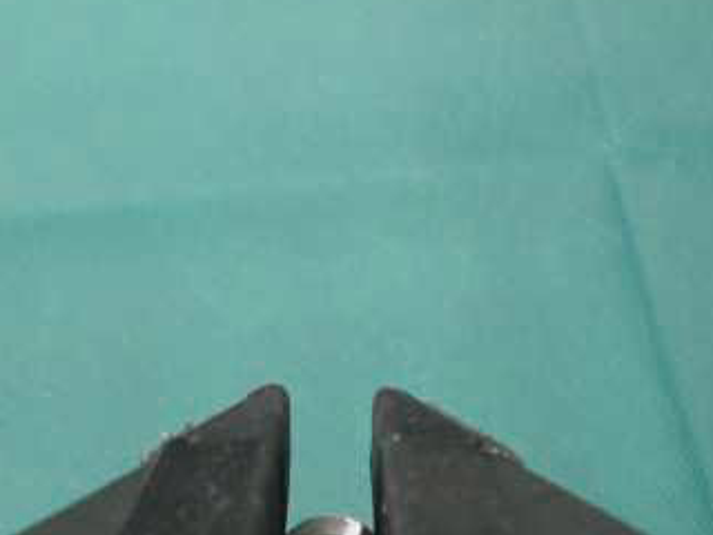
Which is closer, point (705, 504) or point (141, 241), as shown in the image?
point (705, 504)

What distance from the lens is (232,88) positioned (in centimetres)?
36.4

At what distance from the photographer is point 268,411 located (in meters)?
0.140

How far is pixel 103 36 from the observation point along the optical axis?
0.376m

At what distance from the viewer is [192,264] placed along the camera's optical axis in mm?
329

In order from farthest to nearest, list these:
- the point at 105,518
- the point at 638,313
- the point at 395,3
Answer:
the point at 395,3 → the point at 638,313 → the point at 105,518

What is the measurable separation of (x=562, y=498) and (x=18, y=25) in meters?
0.292

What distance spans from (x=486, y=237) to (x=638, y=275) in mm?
35

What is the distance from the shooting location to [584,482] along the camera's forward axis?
29.5cm

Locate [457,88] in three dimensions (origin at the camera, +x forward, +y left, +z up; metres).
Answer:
(0.365, -0.025, 0.044)

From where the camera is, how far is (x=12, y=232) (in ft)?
1.099

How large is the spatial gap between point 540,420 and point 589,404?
0.011m

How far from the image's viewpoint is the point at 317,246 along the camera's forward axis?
0.333 m

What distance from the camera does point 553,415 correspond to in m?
0.305

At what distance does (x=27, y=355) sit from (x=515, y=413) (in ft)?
0.348

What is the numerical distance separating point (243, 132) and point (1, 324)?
0.077 metres

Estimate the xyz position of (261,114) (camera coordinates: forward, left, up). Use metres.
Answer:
(0.358, 0.023, 0.037)

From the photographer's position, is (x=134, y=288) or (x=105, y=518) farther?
(x=134, y=288)

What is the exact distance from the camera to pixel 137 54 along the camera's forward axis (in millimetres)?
372

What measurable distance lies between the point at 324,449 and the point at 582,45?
136 millimetres

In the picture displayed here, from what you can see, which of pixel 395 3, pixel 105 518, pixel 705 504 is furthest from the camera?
pixel 395 3

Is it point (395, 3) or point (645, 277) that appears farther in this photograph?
point (395, 3)

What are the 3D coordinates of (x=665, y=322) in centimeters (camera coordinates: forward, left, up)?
(32.0, -6.8, -1.2)
